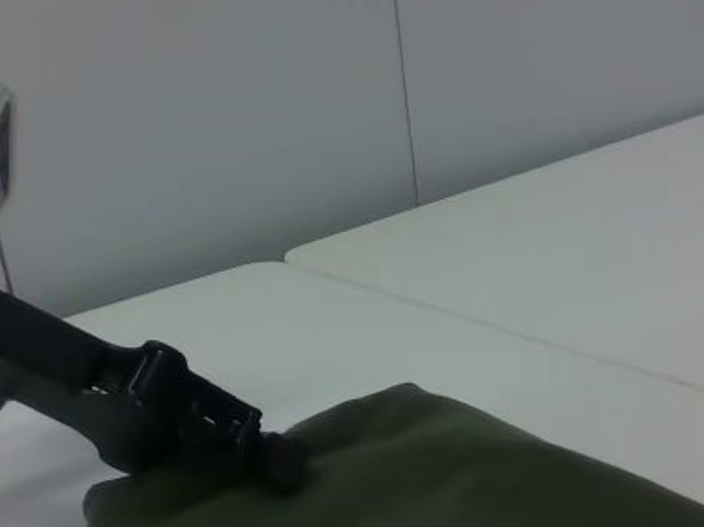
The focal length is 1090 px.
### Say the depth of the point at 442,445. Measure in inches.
around 20.5 inches

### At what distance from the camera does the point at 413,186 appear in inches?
around 40.5 inches

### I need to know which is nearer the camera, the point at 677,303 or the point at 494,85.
the point at 677,303

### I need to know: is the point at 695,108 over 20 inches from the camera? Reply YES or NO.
YES

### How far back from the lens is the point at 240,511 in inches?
around 18.9 inches

